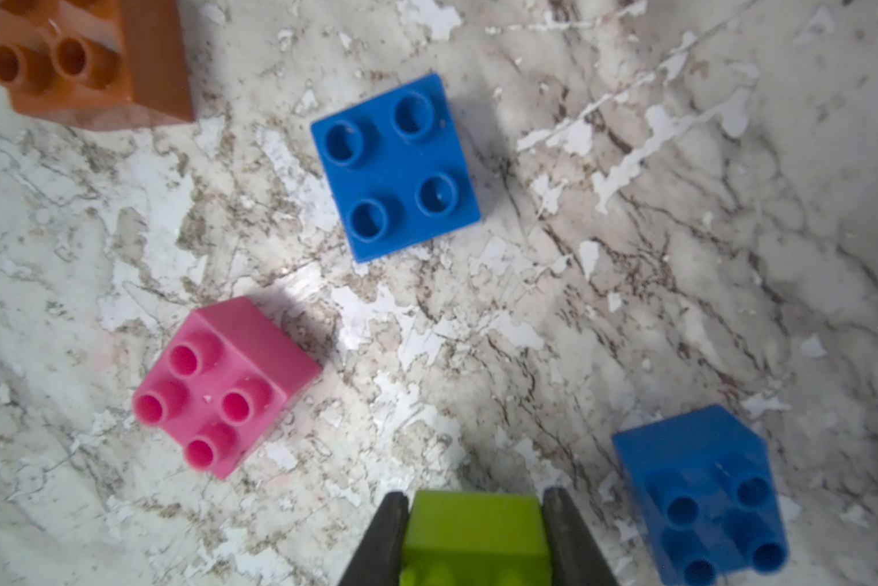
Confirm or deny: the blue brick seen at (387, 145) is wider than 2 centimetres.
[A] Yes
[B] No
[A]
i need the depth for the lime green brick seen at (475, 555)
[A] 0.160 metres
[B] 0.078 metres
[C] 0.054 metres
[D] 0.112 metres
[B]
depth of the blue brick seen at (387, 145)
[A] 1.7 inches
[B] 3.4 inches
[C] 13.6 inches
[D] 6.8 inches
[B]
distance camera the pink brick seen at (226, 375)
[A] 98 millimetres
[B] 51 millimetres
[A]
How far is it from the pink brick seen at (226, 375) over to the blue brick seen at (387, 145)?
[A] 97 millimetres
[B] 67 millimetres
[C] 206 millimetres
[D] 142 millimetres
[B]
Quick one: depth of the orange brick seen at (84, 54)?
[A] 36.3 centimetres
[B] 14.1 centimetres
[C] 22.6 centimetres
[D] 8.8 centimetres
[D]
